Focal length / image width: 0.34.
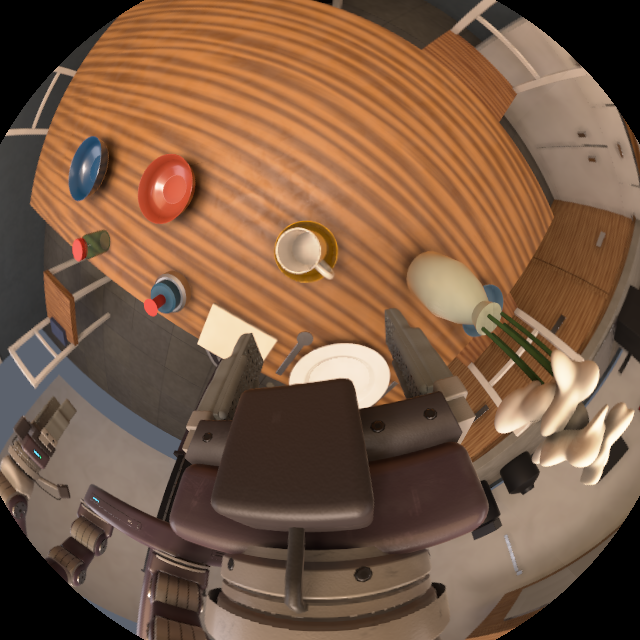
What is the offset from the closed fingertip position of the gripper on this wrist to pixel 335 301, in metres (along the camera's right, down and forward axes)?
(0.035, -0.054, 0.333)

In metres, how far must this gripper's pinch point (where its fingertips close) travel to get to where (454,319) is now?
0.26

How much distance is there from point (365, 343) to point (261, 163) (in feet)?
1.56

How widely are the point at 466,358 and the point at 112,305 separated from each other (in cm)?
255.3

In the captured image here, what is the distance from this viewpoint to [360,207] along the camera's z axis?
39.6 cm

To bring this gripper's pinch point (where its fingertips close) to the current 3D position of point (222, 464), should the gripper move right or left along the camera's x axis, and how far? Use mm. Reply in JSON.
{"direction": "left", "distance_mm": 21}

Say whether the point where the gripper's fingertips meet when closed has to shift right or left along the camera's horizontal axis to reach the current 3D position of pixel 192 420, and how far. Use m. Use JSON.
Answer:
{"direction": "left", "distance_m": 0.060}

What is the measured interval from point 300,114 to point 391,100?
19.6 centimetres

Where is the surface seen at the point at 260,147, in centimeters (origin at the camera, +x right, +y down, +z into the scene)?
(-11.7, -34.0, 32.9)

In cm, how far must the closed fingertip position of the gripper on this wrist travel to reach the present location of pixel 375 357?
41.8

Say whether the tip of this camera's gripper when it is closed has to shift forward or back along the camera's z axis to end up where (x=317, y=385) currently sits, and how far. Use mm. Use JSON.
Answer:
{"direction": "back", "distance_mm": 104}

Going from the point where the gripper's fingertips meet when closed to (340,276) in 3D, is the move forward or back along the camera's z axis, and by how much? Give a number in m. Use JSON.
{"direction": "forward", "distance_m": 0.306}

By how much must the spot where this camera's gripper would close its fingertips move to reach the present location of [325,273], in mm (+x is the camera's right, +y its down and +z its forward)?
(9, -90, 201)

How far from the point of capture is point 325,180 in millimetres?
369

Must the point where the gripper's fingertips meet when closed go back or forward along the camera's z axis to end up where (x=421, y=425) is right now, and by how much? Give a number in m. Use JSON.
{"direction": "back", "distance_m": 0.100}

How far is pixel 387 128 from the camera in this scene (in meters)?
0.31

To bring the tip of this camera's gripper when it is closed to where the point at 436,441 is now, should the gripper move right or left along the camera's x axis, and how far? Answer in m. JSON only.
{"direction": "right", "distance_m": 0.034}

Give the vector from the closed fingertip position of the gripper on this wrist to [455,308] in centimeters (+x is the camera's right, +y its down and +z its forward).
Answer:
(20.5, -3.0, 13.2)

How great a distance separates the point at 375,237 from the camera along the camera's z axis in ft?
1.39

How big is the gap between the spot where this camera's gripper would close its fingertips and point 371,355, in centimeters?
41.0
